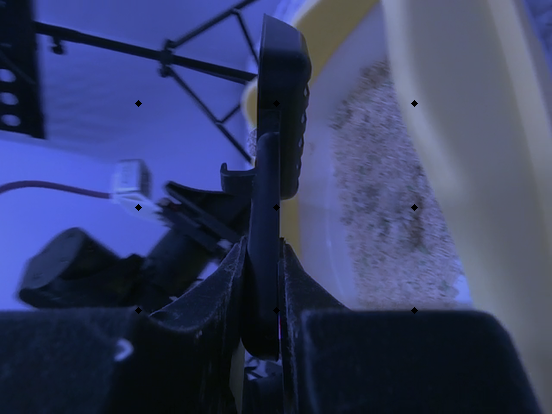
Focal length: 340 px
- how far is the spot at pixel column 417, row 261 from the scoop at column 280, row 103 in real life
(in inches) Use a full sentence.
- The direct distance between the scoop at column 280, row 103 and the spot at pixel column 417, row 261 works out to 8.9 inches.
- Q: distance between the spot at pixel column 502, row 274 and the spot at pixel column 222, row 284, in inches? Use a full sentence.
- A string stretched from the spot at pixel column 502, row 274 to the spot at pixel column 222, row 284 would measure 5.1 inches.
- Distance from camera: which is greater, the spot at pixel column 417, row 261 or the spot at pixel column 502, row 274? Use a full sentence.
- Depth comparison of the spot at pixel column 417, row 261 and the spot at pixel column 502, row 274: the farther is the spot at pixel column 417, row 261.
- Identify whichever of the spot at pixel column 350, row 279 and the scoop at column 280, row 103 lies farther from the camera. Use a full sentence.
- Comparing the scoop at column 280, row 103 and the spot at pixel column 350, row 279, the more distant object is the spot at pixel column 350, row 279.
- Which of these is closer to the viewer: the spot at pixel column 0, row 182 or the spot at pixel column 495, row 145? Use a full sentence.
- Checking the spot at pixel column 0, row 182 against the spot at pixel column 495, row 145, the one with less depth is the spot at pixel column 495, row 145.
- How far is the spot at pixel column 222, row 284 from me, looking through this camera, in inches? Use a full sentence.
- The spot at pixel column 222, row 284 sits 4.0 inches from the camera.
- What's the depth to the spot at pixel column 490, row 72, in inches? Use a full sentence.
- In camera coordinates, the spot at pixel column 490, row 72 has a depth of 7.0 inches.
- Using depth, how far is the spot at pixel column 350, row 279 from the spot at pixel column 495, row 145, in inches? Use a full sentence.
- From the spot at pixel column 350, row 279 to the spot at pixel column 495, row 145 it is 10.4 inches.
